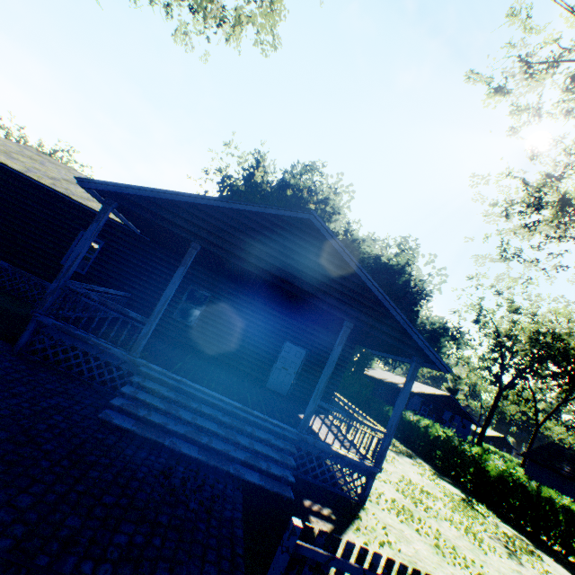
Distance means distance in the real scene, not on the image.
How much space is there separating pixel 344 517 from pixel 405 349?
467cm

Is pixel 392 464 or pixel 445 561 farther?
pixel 392 464

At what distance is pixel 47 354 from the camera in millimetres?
7855

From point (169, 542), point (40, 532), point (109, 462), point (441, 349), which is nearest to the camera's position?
point (40, 532)

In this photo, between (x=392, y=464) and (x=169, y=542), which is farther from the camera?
(x=392, y=464)

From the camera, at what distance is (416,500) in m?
10.6

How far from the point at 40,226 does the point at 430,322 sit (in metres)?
46.5

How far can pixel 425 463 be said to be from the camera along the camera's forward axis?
19453 mm

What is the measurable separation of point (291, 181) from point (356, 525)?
1813 inches

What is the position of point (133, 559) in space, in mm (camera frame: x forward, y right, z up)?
(3475, -1862, -3285)

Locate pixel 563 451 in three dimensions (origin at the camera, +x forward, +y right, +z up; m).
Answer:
(26.02, 25.00, -14.84)

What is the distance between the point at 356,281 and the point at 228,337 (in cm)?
663

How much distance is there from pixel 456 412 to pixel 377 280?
21789 millimetres

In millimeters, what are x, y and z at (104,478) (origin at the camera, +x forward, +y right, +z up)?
(4504, -2864, -2991)

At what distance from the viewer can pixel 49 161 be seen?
15.7 meters

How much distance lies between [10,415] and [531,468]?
3678 cm

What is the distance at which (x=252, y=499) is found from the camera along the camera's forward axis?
19.2 feet

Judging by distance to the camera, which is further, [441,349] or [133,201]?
[441,349]

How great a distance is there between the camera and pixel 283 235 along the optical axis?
27.9 ft

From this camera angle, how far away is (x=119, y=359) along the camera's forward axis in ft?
24.5

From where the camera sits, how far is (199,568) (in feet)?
12.4

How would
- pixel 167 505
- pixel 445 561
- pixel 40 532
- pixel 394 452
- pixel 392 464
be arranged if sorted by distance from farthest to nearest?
pixel 394 452, pixel 392 464, pixel 445 561, pixel 167 505, pixel 40 532

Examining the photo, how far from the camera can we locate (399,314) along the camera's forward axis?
828cm
